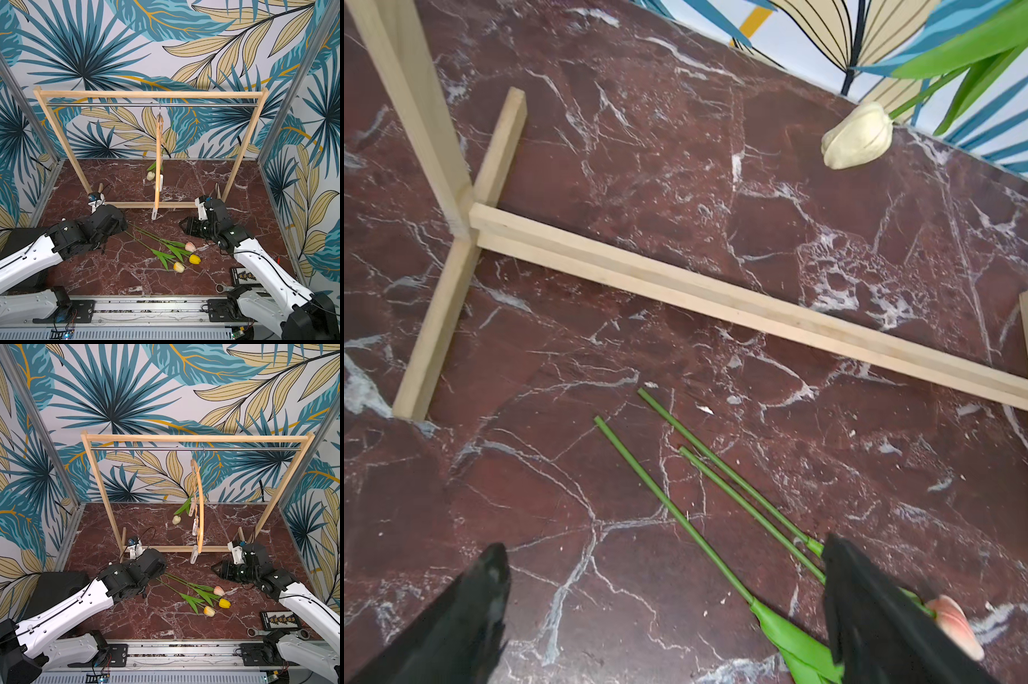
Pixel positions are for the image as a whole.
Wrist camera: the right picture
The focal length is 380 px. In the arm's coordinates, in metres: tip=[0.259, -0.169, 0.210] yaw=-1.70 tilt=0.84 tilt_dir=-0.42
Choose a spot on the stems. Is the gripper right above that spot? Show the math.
Stems: at (674, 509)
Spot straight below the gripper: (582, 506)
Gap right in the image ≈ 0.067 m
Gap up in the image ≈ -0.002 m
Image right, in the arm's axes = (cos(yaw), sin(yaw)) = (cos(-1.70), sin(-1.70)) = (-0.129, -0.992)
Image up, in the arm's axes = (-sin(yaw), cos(yaw)) = (0.992, -0.129)
Move = gap right · image right + gap up · image up = 0.067 · (-0.129, -0.992) + (-0.002) · (0.992, -0.129) = (-0.011, -0.066) m
New position = tip + move = (0.259, -0.169) + (-0.011, -0.066) = (0.248, -0.235) m
Distance to move = √((-0.011)² + (-0.066)²) = 0.067 m
Lined up (within 0.02 m)? 0.067 ≥ 0.02, so no
